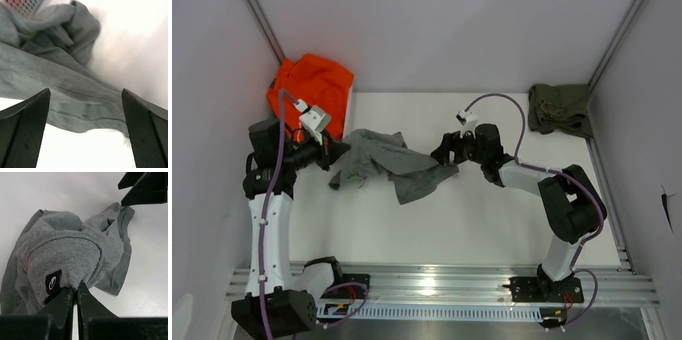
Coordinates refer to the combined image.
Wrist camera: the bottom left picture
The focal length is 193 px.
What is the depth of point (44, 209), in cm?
49.8
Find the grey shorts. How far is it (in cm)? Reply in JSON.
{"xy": [66, 250], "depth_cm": 16.1}
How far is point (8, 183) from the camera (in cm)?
52.3
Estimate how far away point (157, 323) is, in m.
0.032
